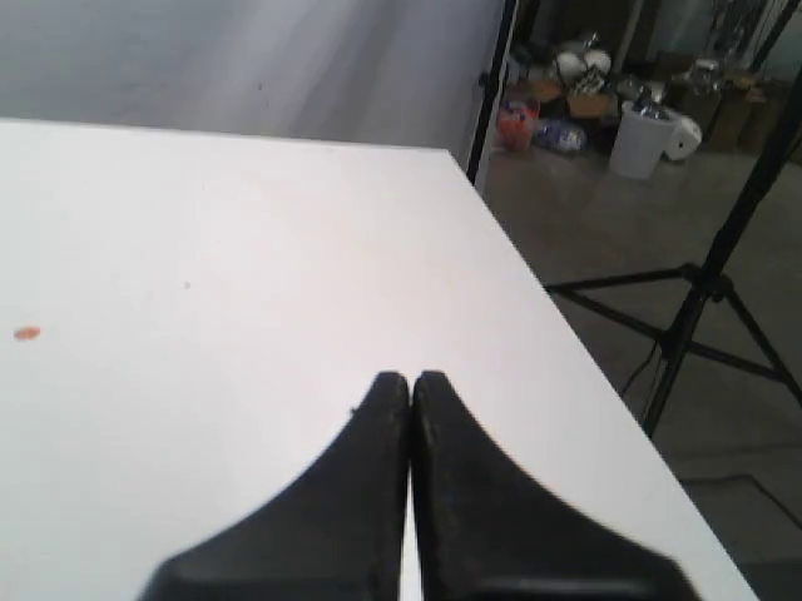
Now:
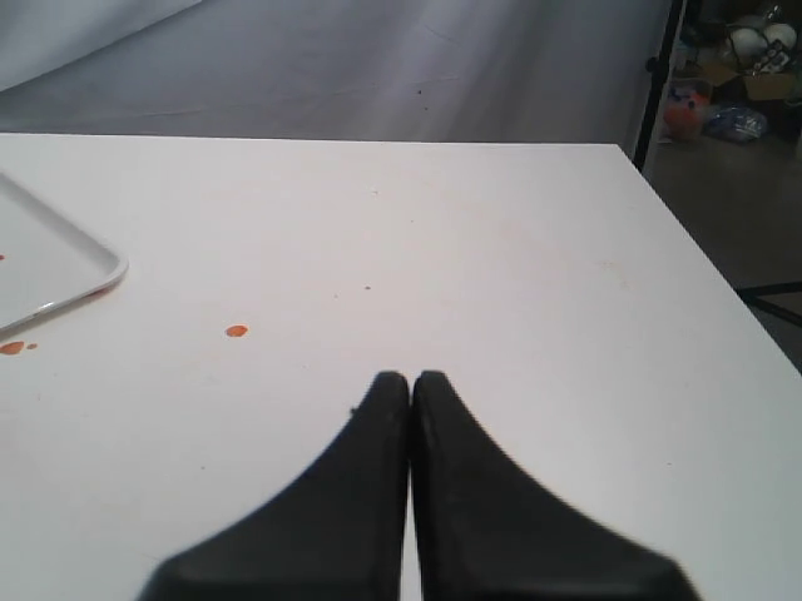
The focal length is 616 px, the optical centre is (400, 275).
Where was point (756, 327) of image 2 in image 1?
[558, 321]
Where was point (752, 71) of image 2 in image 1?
[574, 91]
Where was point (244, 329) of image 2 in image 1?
[37, 332]
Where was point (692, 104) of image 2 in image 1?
[523, 117]
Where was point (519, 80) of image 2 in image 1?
[362, 82]
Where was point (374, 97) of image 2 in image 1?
[211, 86]
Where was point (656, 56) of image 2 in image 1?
[487, 72]
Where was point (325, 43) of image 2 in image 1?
[156, 24]
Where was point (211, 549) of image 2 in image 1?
on the gripper
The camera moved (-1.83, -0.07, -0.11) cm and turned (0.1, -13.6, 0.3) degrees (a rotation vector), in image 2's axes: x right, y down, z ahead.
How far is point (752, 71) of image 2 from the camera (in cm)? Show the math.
In image 1: (574, 91)
Lens distortion: small
Corrected for the turn = (574, 91) rotated by (-0.1, 13.6, -0.3) degrees = (745, 72)
Disparity in x = 745 - 752 = -7 px, too small to triangulate
Depth by eye ~ 287.2 cm
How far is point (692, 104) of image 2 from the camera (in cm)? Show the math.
In image 1: (523, 117)
Lens distortion: small
Corrected for the turn = (523, 117) rotated by (-0.1, 13.6, -0.3) degrees = (685, 104)
Disparity in x = 685 - 692 = -7 px, too small to triangulate
Depth by eye ~ 265.4 cm
